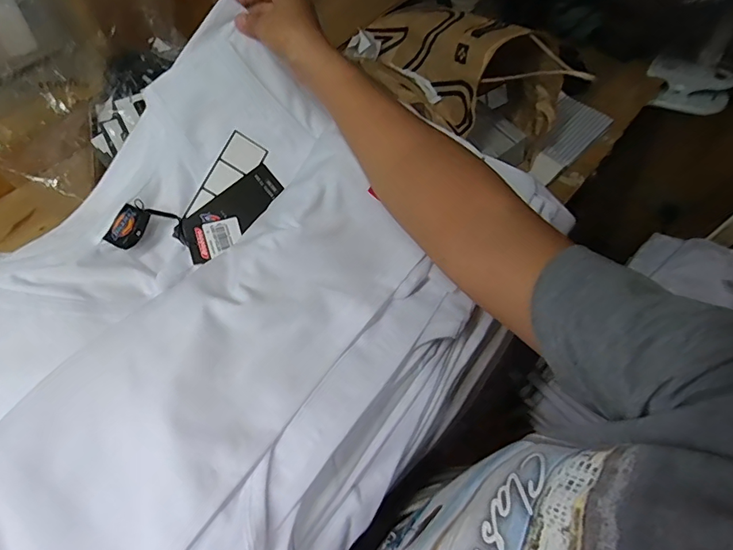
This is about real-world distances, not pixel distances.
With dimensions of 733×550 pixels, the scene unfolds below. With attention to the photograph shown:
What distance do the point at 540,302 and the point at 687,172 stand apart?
1.077 m

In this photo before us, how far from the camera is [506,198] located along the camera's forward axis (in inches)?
13.27

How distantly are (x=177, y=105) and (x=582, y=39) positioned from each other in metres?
0.779

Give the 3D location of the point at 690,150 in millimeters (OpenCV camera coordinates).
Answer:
(678, -262, 1020)

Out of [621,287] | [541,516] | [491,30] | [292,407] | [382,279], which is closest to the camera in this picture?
[541,516]

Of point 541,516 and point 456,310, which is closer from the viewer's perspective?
point 541,516

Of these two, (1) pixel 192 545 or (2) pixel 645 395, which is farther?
(1) pixel 192 545

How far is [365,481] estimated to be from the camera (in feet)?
1.174

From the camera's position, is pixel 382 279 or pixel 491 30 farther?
pixel 491 30

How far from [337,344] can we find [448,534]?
5.95 inches

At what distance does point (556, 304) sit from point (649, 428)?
0.252 ft

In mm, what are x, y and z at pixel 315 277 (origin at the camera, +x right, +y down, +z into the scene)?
(-44, 2, 384)

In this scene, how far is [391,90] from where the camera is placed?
59.8 centimetres

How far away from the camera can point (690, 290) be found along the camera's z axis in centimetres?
89.6

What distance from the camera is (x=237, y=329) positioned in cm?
33.9

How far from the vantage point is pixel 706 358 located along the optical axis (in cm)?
22.8

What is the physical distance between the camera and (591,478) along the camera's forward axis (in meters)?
0.236

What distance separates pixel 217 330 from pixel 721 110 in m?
0.939

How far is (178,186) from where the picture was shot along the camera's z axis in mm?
425

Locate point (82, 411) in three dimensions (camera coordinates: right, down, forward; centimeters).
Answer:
(-18.7, 9.0, 28.4)

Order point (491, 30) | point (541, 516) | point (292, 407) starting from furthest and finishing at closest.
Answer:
point (491, 30), point (292, 407), point (541, 516)

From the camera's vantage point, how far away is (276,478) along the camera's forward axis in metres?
0.304

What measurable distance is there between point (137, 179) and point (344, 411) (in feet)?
0.944
